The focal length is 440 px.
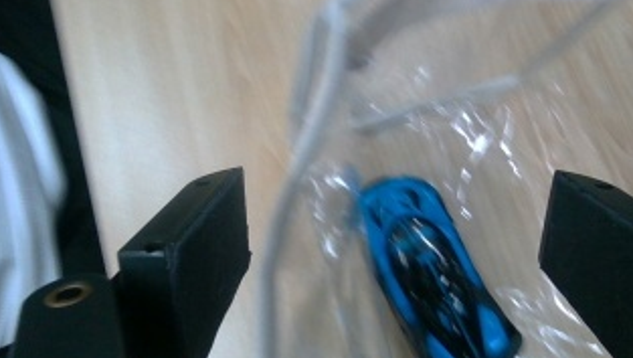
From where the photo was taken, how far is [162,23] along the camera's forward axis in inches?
13.96

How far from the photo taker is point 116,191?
32.7cm

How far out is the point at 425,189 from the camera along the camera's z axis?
313 millimetres

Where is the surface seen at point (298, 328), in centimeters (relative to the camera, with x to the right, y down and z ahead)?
(-1.2, 10.5, 31.0)

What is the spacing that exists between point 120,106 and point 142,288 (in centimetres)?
30.4

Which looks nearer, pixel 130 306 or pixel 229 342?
pixel 130 306

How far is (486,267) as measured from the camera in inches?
12.68

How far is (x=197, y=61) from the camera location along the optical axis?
34.9cm

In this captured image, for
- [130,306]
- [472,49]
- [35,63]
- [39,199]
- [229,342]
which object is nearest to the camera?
[130,306]

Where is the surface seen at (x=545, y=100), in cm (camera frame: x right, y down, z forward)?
(19.1, -6.6, 35.2)

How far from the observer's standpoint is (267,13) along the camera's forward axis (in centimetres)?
36.0

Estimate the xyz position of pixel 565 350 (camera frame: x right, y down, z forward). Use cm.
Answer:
(18.5, 12.8, 31.1)

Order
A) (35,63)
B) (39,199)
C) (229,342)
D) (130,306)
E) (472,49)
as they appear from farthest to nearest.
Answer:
(35,63) > (472,49) > (39,199) > (229,342) > (130,306)

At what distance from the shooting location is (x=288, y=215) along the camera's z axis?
0.326m

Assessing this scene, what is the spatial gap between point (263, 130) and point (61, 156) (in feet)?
0.528

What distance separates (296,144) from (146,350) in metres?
0.271

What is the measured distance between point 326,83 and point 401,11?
93 mm

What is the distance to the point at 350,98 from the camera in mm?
346

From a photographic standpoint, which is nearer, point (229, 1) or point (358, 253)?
point (358, 253)

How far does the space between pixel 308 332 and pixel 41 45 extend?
12.87 inches

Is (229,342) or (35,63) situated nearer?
(229,342)

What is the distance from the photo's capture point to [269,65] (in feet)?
1.148

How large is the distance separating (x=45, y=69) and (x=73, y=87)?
64 mm
